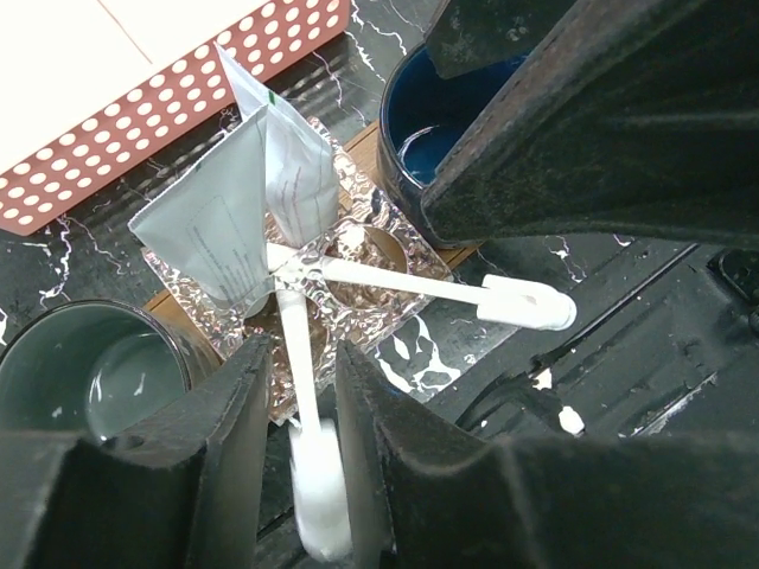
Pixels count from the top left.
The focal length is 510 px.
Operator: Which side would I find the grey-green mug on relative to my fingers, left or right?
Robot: The answer is left.
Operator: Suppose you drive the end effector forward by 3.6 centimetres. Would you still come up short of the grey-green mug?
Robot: yes
